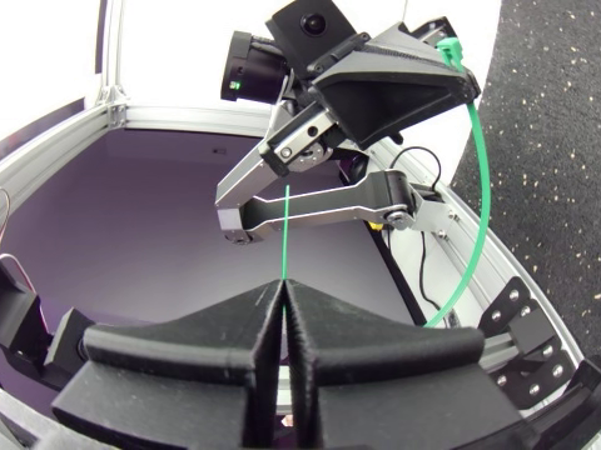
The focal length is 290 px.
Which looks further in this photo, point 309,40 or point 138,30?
point 138,30

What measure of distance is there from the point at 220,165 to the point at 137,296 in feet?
5.974

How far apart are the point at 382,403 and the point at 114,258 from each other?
6.095 feet

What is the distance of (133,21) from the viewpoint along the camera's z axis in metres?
0.503

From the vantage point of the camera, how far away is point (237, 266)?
173.3cm

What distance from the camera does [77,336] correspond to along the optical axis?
0.405 ft

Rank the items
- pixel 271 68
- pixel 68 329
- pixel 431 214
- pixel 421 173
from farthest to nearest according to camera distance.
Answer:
1. pixel 421 173
2. pixel 431 214
3. pixel 271 68
4. pixel 68 329

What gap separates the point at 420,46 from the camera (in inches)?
3.98

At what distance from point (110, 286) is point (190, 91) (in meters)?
1.235

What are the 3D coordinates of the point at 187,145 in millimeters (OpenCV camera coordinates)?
(-1162, -812, 2684)

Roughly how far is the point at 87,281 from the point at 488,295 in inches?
69.52

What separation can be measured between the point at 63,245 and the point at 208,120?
5.092 ft

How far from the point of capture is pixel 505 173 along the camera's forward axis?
1.077 feet

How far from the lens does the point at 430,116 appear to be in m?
0.106

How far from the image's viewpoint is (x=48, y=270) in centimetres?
118.9

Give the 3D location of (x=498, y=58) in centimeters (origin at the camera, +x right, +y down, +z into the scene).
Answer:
(31.5, -25.3, 30.5)

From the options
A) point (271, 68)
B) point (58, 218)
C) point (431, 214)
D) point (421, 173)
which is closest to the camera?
point (271, 68)

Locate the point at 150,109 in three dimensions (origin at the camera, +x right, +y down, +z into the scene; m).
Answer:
(-0.390, -0.301, 0.627)

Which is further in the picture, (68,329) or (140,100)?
(140,100)

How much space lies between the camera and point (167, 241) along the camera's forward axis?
68.45 inches

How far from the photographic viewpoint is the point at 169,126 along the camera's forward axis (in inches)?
26.23

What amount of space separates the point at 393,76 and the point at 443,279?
463 mm
